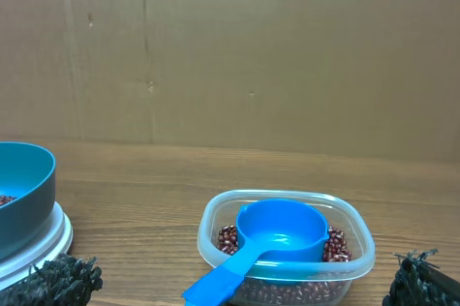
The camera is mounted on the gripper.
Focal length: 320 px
Estimate the straight-line distance from the gripper tips to the blue scoop at x=281, y=224. Round it.

25 centimetres.

